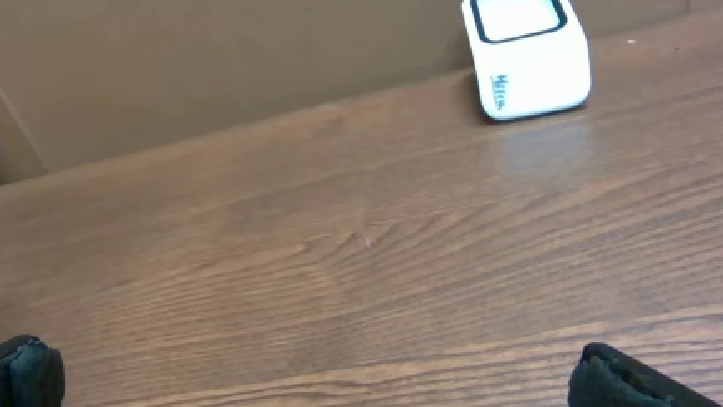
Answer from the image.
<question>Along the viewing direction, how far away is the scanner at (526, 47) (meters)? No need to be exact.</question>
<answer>0.45 m.</answer>
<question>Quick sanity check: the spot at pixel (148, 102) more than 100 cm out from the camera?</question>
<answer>No.</answer>
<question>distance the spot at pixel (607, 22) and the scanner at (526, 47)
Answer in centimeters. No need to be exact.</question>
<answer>19 cm.</answer>
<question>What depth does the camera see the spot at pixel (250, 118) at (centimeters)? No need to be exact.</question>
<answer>65 cm.</answer>
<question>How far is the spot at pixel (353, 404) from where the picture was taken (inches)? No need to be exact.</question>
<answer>11 in.</answer>
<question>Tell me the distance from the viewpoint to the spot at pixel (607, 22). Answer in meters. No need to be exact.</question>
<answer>0.58 m.</answer>
